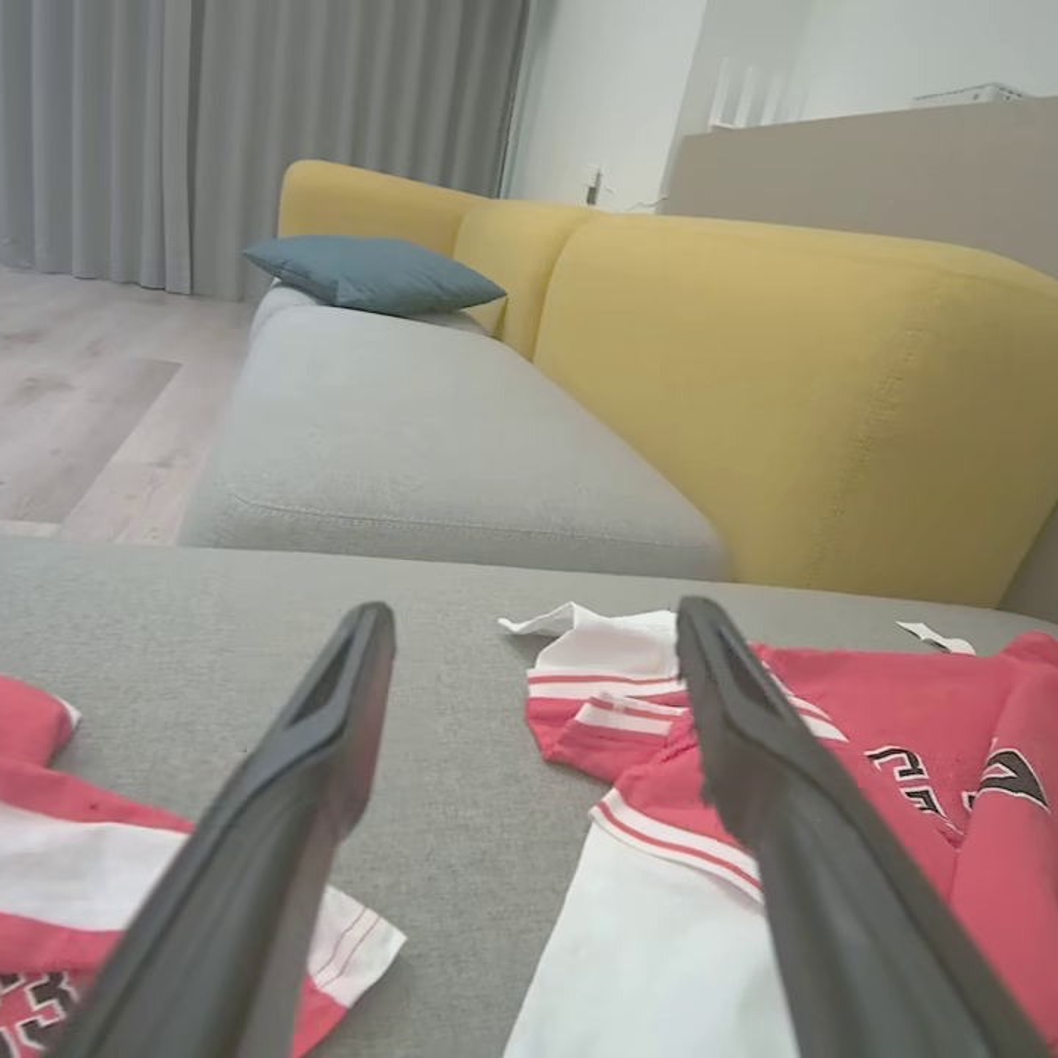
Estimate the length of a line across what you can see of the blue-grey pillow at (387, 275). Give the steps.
Physical size ~ 54.3 cm
Opposite edges: (267, 270), (490, 281)
Apparent size = sqrt((490 - 267)**2 + (281 - 270)**2) = 223 px
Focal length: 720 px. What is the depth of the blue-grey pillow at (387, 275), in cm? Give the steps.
Depth = focal length * physical size / apparent size = 720 * 54.3 / 223 = 175.3 cm
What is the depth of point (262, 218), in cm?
331.3
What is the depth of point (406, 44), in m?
3.16
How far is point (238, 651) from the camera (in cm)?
35.2
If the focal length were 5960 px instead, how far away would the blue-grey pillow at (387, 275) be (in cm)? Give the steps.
Depth = focal length * physical size / apparent size = 5960 * 54.3 / 223 = 1451.2 cm
